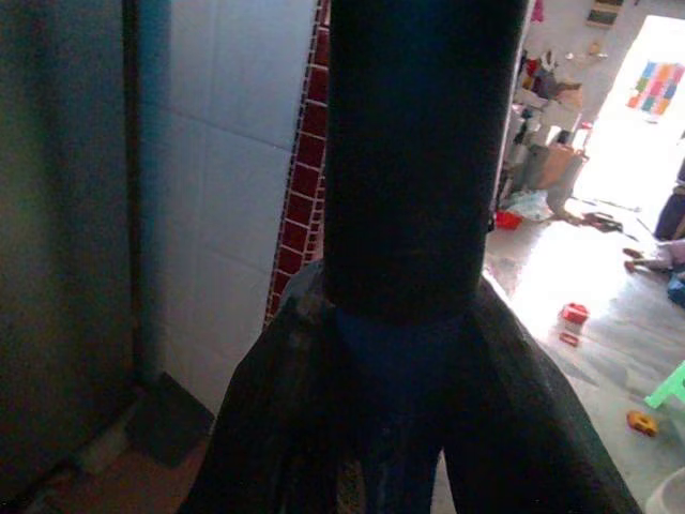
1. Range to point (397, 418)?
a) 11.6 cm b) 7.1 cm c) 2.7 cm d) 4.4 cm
b) 7.1 cm
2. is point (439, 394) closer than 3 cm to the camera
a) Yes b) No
b) No
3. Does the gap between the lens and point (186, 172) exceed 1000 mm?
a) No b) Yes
a) No
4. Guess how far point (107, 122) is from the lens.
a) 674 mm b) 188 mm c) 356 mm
a) 674 mm
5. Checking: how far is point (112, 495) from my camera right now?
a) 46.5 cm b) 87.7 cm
b) 87.7 cm
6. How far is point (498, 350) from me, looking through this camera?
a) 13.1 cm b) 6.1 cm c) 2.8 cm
b) 6.1 cm
